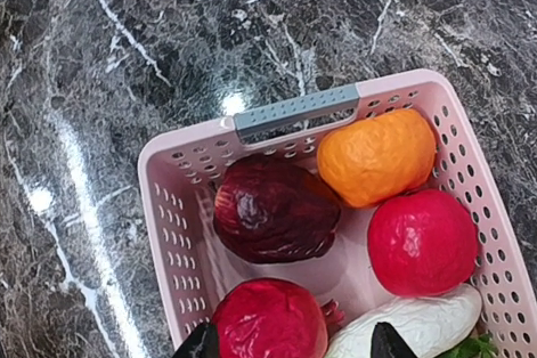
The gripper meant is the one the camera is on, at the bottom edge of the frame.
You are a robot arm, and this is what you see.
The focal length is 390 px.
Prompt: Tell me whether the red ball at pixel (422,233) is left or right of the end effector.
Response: Pretty sure it's right.

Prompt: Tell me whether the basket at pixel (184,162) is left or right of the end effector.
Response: Pretty sure it's left.

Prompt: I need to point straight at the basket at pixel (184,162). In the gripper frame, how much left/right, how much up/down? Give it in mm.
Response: Aligning the claw with the basket at pixel (184,162) in the gripper's own frame takes 74 millimetres to the left and 33 millimetres down.

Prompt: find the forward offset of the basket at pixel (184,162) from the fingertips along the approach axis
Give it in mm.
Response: Still 160 millimetres.

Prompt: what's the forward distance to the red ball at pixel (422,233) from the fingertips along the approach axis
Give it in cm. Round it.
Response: The red ball at pixel (422,233) is 12 centimetres ahead.

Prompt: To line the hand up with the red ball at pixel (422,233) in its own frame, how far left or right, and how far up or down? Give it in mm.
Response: Aligning the claw with the red ball at pixel (422,233) in the tool frame takes 76 millimetres to the right and 57 millimetres down.

